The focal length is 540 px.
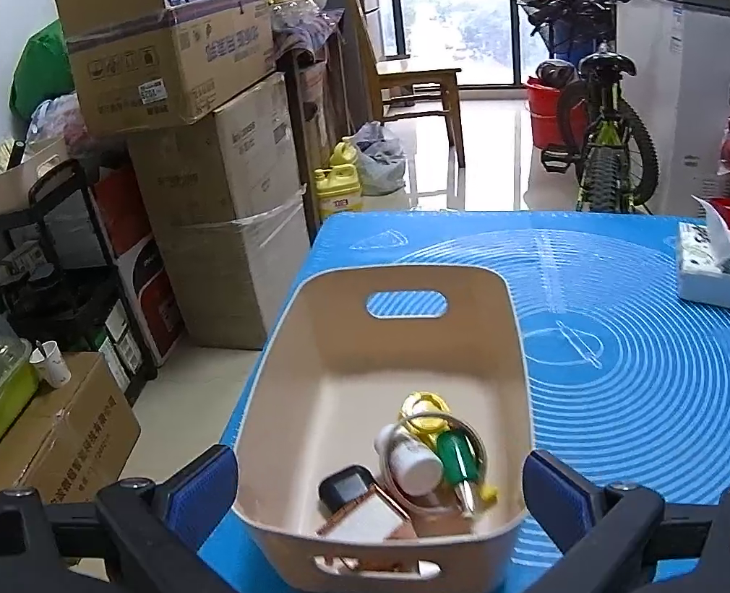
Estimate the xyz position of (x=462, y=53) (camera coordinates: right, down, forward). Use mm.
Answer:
(592, -1514, 3085)

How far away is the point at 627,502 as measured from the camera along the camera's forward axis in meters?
0.084

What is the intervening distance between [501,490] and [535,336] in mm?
229

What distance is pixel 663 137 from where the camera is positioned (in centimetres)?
153.9

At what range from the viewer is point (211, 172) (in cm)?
109.5

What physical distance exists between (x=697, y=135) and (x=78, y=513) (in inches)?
71.53

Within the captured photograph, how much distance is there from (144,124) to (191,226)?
0.936ft

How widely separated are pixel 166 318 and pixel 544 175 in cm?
159.9

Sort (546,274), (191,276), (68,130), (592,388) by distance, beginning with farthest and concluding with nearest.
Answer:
(191,276) > (68,130) > (546,274) > (592,388)

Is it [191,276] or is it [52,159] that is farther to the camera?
[191,276]

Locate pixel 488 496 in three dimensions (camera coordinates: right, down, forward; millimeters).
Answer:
(98, 158, 401)

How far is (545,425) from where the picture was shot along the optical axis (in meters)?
0.482

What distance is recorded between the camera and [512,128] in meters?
2.684

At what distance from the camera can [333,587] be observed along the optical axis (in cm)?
35.0

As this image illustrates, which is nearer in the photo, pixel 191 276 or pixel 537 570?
pixel 537 570

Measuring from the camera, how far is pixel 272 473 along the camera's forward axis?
0.417 metres

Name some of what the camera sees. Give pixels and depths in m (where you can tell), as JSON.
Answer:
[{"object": "black case", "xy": [347, 486]}, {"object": "beige bin", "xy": [275, 382], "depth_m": 0.437}, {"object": "white bottle", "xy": [408, 461], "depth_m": 0.392}, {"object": "blue mat", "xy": [658, 376], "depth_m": 0.510}]

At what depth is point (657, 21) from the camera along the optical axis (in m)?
1.417
